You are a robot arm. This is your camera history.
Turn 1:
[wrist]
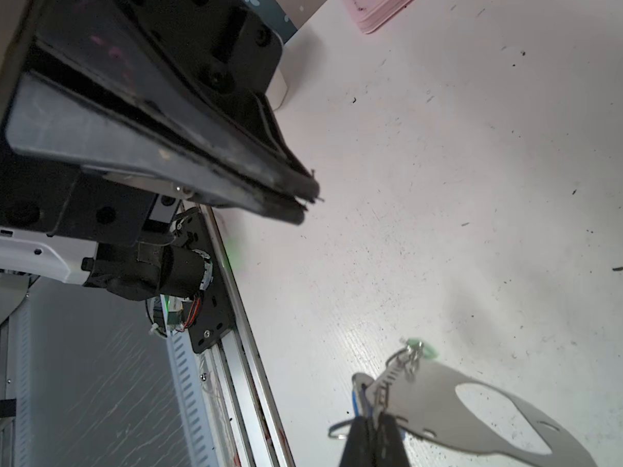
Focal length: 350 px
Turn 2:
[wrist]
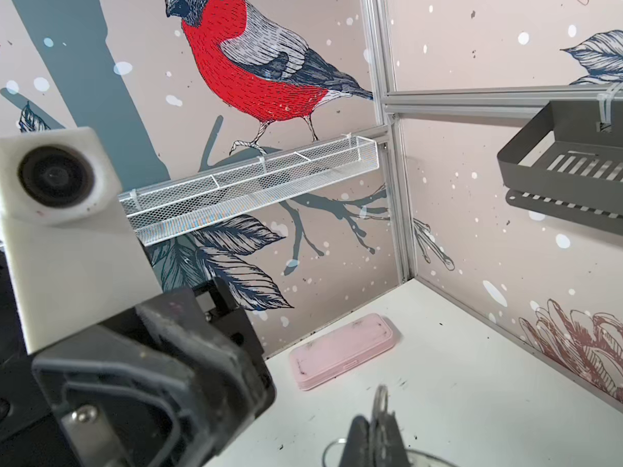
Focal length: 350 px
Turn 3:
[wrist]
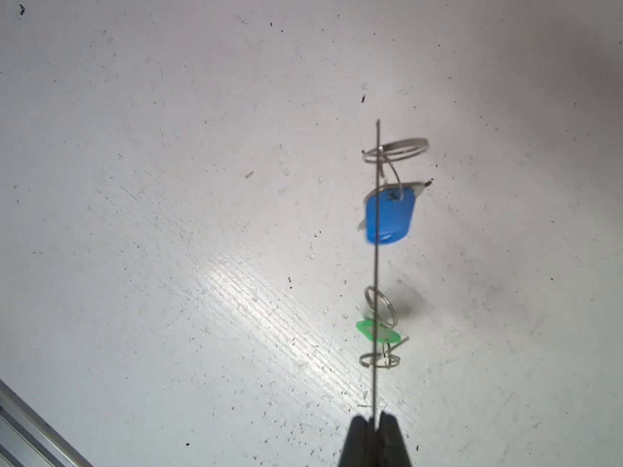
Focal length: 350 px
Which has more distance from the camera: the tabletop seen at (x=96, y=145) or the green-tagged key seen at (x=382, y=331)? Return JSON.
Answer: {"estimate": "tabletop"}
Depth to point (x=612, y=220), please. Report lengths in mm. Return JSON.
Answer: {"estimate_mm": 201}
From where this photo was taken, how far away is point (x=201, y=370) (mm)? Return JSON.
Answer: {"estimate_mm": 308}
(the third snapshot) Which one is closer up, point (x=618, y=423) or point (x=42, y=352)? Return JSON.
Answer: {"estimate": "point (x=618, y=423)"}
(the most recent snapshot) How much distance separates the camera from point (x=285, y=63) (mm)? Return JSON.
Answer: {"estimate_mm": 266}
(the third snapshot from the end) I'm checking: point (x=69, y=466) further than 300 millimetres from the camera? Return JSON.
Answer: {"estimate": true}
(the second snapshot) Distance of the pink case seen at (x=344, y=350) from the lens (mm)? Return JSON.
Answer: {"estimate_mm": 673}
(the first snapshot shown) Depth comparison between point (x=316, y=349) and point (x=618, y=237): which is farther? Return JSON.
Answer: {"estimate": "point (x=316, y=349)"}
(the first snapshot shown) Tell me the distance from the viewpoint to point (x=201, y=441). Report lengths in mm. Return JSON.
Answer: {"estimate_mm": 461}
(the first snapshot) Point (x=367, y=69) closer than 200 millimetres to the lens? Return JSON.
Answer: {"estimate": false}
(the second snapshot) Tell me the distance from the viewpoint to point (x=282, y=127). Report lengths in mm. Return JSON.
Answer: {"estimate_mm": 709}
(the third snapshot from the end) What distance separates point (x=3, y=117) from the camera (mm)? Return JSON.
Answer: {"estimate_mm": 111}
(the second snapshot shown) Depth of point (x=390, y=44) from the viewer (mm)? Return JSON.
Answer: {"estimate_mm": 704}
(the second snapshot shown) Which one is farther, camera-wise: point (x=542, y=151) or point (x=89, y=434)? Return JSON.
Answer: {"estimate": "point (x=542, y=151)"}
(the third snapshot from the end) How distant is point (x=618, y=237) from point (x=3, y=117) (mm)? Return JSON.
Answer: {"estimate_mm": 376}
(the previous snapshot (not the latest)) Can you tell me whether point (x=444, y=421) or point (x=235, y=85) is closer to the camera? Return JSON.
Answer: {"estimate": "point (x=444, y=421)"}
